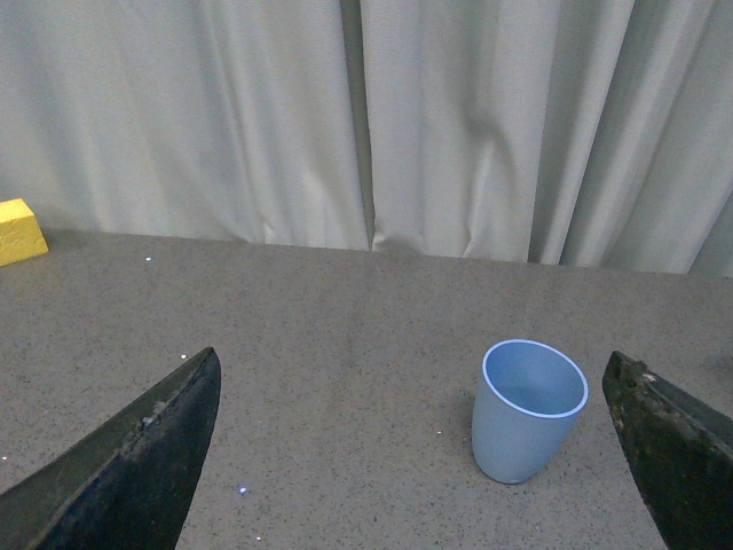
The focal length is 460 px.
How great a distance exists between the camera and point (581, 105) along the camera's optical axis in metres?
0.57

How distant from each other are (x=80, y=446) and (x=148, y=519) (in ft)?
0.05

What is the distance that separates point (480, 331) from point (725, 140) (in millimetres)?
410

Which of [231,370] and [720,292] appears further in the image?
[720,292]

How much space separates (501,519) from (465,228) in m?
0.40

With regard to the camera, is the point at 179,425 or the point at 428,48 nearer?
the point at 179,425

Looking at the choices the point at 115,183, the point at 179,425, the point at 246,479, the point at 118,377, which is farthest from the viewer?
the point at 115,183

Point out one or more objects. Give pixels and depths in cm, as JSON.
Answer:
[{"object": "yellow block", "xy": [21, 229], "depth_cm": 59.7}]

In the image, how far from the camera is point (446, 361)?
50.2 cm

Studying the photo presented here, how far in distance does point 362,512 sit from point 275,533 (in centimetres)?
6.8

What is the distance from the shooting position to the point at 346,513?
0.36 metres

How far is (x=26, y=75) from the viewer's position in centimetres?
55.1

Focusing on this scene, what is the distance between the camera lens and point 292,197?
64.1 centimetres

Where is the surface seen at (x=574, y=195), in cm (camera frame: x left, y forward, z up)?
(-28.8, 63.0, 11.9)

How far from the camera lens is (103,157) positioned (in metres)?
0.61

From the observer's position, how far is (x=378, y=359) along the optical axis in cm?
49.8

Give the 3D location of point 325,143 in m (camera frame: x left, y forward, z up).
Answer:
(0.052, 0.592, 0.178)

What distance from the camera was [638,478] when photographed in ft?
0.29
